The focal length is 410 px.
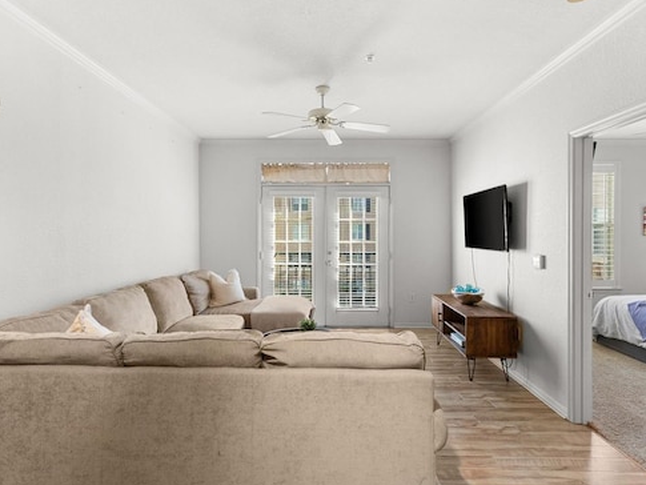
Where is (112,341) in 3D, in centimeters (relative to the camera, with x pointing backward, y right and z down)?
(-182, -93, 44)

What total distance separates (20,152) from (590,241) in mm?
3911

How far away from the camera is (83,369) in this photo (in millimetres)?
1739

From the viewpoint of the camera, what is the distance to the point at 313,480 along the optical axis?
172 centimetres

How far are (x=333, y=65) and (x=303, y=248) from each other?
10.5 feet

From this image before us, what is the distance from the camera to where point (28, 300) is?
8.60ft

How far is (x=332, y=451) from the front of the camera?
1720 mm

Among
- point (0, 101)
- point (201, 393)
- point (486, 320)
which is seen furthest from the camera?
point (486, 320)

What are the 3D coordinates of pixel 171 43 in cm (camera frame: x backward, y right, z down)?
(-287, -107, -141)

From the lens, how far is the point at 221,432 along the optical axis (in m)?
1.71

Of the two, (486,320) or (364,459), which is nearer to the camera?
(364,459)

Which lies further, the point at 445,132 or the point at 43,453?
the point at 445,132

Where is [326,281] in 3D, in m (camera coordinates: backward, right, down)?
(-6.09, 0.06, 0.57)

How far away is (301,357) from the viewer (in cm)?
179

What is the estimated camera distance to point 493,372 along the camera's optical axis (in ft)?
13.7

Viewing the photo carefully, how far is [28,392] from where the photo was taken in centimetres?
171

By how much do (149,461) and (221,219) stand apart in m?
4.53

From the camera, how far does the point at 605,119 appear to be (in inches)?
105

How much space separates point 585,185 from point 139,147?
3997mm

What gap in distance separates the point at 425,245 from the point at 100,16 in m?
4.79

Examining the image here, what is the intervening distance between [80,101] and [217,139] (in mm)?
2829

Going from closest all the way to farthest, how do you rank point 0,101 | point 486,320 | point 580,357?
point 0,101 → point 580,357 → point 486,320
